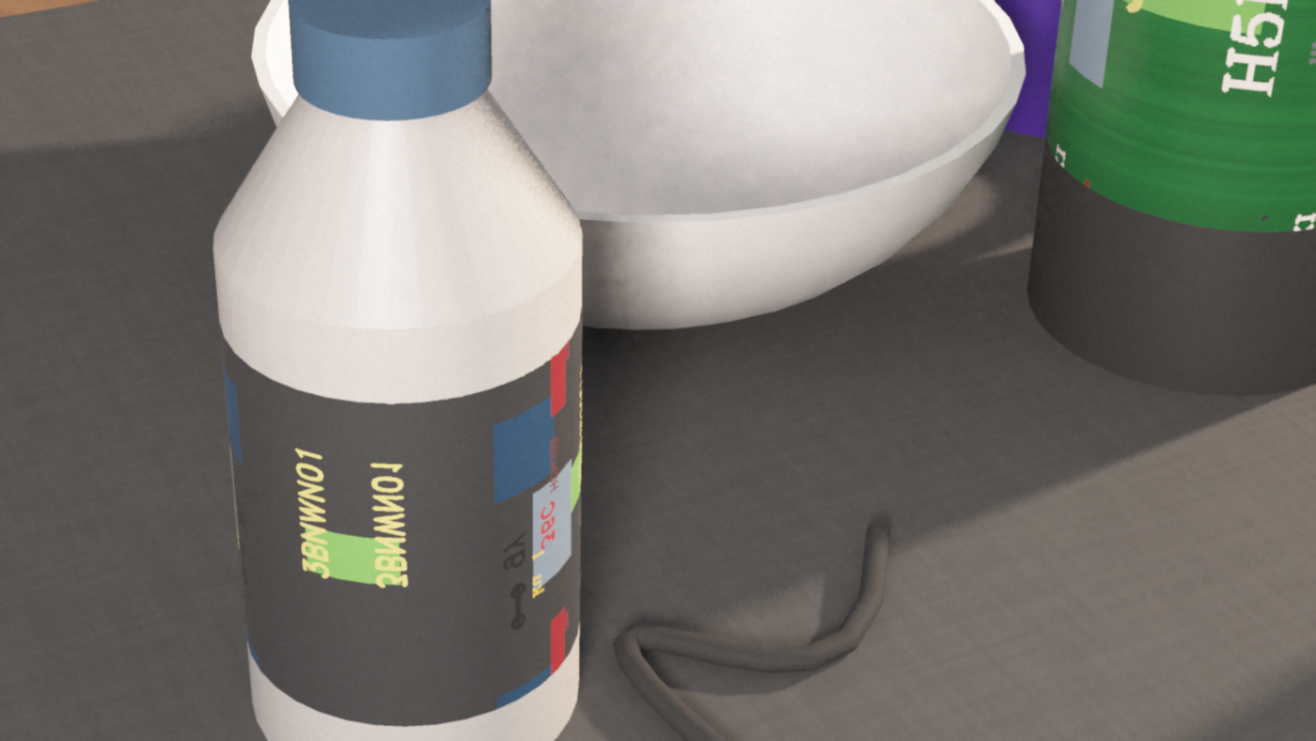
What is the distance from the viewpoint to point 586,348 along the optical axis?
0.53m

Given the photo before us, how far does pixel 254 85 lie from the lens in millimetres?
631

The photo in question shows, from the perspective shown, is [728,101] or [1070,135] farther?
[728,101]

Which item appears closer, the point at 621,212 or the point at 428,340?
the point at 428,340

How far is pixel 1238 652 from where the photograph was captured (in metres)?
0.44

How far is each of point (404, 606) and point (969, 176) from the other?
0.18 meters

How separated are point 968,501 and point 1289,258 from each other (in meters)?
0.09

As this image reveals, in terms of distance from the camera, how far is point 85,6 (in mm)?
671

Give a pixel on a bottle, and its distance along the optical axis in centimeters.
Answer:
(403, 392), 36.2 centimeters

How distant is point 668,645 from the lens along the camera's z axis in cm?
43.5

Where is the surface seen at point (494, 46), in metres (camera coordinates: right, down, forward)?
(-0.041, -0.081, 0.602)

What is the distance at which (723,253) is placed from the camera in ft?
1.56

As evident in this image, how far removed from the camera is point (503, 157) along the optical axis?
0.36m

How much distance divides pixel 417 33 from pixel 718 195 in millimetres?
235

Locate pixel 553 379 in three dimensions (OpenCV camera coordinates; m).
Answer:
(-0.016, 0.001, 0.377)

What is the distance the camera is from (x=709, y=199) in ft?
1.89

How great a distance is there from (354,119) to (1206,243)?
8.33 inches

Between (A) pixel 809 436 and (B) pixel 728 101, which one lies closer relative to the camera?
(A) pixel 809 436
